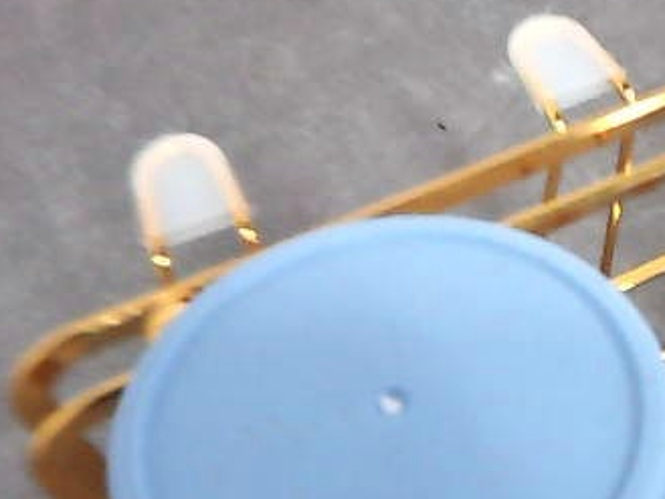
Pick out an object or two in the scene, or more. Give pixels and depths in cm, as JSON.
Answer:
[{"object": "rack", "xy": [435, 188], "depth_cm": 14.8}, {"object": "cup", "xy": [393, 429], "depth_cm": 8.7}]

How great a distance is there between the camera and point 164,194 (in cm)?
18.8

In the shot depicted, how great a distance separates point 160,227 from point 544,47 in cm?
8.7

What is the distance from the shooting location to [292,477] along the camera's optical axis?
0.09m

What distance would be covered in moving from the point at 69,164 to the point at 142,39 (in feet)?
0.26

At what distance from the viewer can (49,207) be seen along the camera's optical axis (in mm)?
386

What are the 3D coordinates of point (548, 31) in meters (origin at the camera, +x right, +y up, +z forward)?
(0.047, 0.047, 0.198)

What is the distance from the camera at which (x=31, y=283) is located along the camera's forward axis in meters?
0.36

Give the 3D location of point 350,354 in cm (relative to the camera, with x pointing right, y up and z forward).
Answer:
(0.2, -1.1, 9.4)

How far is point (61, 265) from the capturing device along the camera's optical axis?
36.8 centimetres

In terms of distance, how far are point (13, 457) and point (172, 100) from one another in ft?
0.56

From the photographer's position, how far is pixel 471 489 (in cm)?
8.1

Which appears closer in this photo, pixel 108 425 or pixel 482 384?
pixel 482 384

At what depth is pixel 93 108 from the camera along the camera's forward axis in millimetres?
418

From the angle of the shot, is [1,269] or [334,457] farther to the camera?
[1,269]

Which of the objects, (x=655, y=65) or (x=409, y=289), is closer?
(x=409, y=289)

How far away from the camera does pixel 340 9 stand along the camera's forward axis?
1.449 ft

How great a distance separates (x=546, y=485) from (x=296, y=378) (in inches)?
1.08
